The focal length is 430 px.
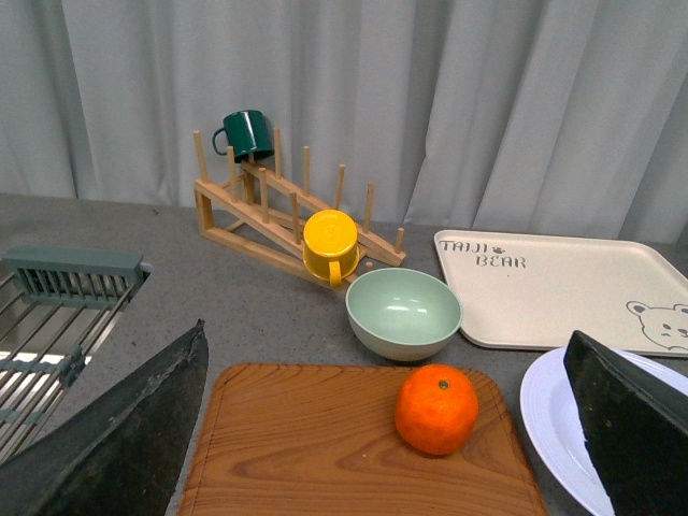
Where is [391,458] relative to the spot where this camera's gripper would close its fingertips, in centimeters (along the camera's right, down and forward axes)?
(3.3, 15.7, 28.5)

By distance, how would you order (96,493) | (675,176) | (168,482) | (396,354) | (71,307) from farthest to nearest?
1. (675,176)
2. (71,307)
3. (396,354)
4. (168,482)
5. (96,493)

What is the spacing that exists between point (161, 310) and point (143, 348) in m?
0.072

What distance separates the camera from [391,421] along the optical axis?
1.373 feet

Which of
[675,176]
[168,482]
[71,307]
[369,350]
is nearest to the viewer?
[168,482]

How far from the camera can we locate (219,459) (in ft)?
1.228

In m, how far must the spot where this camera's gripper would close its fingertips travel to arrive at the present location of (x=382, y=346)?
0.365

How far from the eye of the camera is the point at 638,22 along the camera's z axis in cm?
59.5

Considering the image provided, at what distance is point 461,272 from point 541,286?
0.120m

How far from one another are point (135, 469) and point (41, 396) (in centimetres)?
51.3

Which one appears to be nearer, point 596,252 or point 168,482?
point 168,482

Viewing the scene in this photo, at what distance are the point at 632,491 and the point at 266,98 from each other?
0.701m

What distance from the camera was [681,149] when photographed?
70.6 centimetres

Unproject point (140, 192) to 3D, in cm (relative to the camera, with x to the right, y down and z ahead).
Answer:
(-37.4, -13.2, 78.5)

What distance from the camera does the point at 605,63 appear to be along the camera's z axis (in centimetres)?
62.5

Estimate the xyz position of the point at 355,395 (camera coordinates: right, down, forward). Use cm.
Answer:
(1.2, 13.4, 44.1)

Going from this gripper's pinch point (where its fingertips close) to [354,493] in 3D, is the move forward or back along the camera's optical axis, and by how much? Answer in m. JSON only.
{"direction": "forward", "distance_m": 0.255}

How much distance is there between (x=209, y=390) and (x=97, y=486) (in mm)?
407

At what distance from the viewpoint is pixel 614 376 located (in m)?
0.081

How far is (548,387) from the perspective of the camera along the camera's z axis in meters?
0.444

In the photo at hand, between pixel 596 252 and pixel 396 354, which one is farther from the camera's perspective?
pixel 596 252

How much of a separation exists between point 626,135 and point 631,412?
2.472 ft

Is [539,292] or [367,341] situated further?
[539,292]

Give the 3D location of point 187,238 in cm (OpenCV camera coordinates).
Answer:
(-25.7, -4.3, 70.7)

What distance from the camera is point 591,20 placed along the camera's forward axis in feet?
1.929

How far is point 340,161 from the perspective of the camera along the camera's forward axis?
72.7 cm

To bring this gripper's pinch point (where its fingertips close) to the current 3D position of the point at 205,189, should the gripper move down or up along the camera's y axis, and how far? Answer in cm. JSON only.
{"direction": "up", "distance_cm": 13.3}
